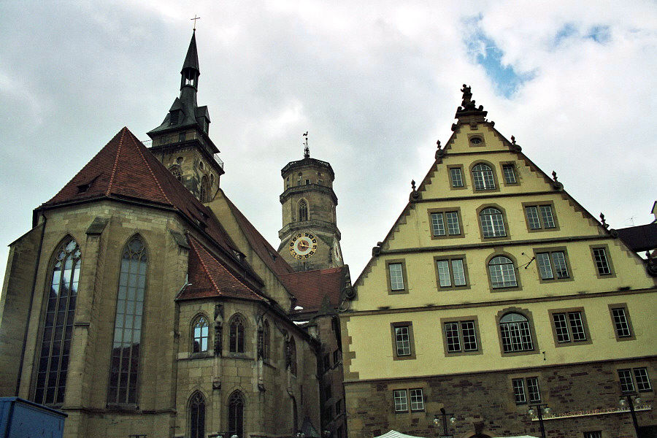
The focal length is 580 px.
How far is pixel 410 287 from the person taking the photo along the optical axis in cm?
2362

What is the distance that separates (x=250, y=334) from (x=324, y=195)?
3339 centimetres

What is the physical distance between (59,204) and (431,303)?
57.5ft

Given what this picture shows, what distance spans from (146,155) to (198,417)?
51.9 ft

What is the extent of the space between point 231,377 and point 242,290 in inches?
158

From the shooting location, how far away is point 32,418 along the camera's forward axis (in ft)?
35.8

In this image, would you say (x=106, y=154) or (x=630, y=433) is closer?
(x=630, y=433)

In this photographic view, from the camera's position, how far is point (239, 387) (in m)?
24.7

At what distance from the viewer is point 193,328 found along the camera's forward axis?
25547 mm

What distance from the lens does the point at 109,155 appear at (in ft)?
102

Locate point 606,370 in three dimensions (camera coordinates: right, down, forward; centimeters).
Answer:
(1063, 578, 2211)

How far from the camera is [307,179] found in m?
59.1

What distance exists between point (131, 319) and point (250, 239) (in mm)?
17085

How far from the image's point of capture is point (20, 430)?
10.4 m

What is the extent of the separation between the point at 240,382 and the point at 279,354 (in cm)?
435

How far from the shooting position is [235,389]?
80.7 ft

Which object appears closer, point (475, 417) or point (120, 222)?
point (475, 417)

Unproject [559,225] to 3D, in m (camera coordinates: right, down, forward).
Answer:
(9.88, 0.27, 24.77)

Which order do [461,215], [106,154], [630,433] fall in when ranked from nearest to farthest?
[630,433]
[461,215]
[106,154]

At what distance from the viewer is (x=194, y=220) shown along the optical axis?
1230 inches

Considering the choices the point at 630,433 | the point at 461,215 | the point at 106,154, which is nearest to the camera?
the point at 630,433

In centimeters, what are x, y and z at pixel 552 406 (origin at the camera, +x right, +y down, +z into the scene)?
(838, 699, 2161)

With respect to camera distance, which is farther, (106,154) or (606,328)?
(106,154)
